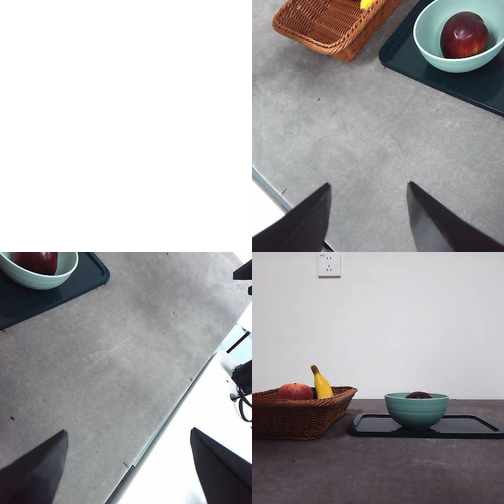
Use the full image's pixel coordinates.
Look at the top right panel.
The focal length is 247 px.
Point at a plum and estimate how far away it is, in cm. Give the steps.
Pixel: (464, 34)
Endpoints: (441, 35), (488, 35)
Apparent size = 488 - 441 = 47 px
True size ≈ 5.7 cm
Distance from the camera = focal length * true size / apparent size = 247 * 5.7 / 47 = 30.0 cm
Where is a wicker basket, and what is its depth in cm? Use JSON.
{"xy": [334, 25], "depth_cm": 47.7}
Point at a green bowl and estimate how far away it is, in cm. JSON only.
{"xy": [428, 33], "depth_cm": 35.8}
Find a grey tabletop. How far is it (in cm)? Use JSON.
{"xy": [352, 136], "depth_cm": 36.5}
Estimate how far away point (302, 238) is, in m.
0.084
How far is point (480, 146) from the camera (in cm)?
30.1
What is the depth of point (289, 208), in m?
0.352
